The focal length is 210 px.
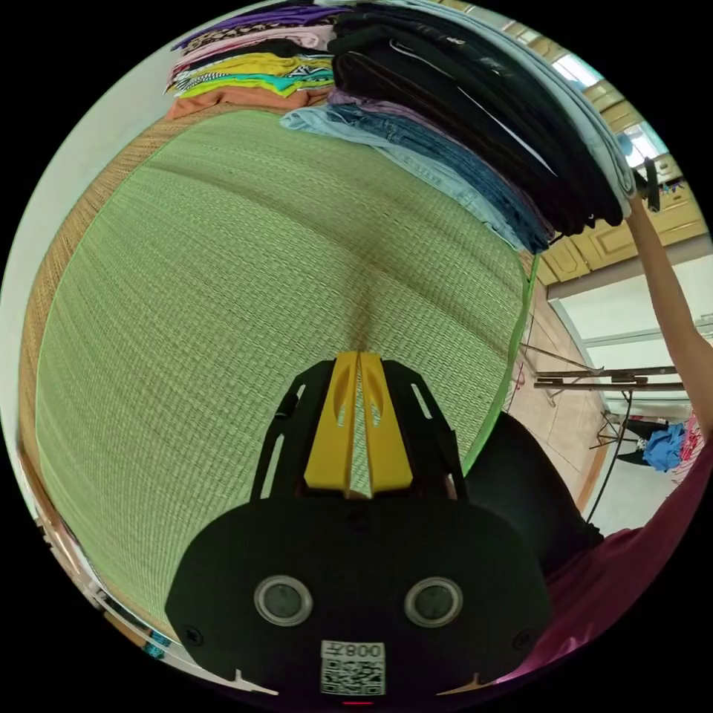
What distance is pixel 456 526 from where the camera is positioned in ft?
0.143

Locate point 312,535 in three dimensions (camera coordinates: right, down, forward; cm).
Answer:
(-1.3, 4.6, 4.3)

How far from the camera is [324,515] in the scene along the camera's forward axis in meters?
0.047

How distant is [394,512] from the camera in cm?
4.8

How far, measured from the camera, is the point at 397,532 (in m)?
0.044

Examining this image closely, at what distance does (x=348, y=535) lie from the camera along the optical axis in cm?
4.3

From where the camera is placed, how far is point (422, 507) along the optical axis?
0.161 feet

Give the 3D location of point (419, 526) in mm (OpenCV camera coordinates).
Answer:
(16, 45, 45)

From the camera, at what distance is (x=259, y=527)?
4.3 cm

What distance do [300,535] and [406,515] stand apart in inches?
1.16

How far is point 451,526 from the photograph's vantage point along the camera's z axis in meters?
0.044

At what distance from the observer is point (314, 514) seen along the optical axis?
0.156 feet

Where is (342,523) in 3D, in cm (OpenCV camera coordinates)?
(-0.5, 4.4, 4.6)
